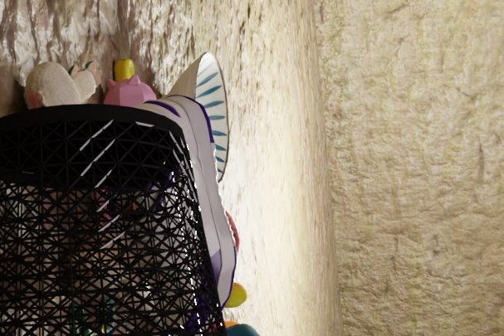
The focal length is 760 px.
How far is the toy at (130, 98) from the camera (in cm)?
82.5
